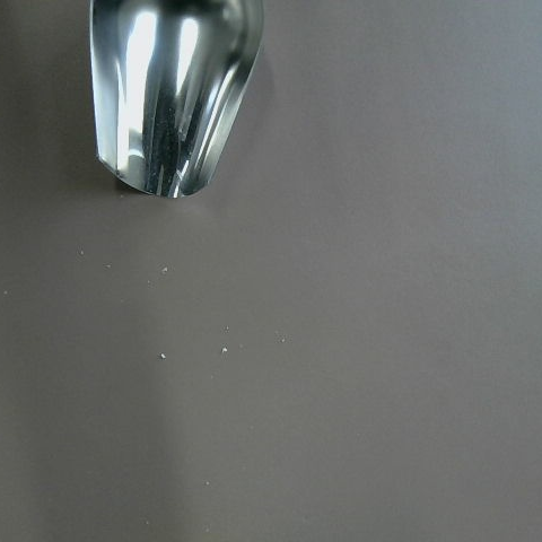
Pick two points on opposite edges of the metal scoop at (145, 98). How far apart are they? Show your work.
Physical span ≈ 8.4 cm
Edges: (94, 98), (241, 98)
Span in the image = 241 − 94 = 147 px
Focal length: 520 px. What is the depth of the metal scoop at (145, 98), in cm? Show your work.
Distance = focal length × physical span ÷ span in the image = 520 × 8.4 ÷ 147 = 29.7 cm
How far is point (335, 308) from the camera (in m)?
0.337
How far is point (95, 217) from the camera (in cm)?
32.9
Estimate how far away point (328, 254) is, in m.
0.336
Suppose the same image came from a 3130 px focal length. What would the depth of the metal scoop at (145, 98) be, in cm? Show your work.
Distance = focal length × physical span ÷ span in the image = 3130 × 8.4 ÷ 147 = 178.9 cm
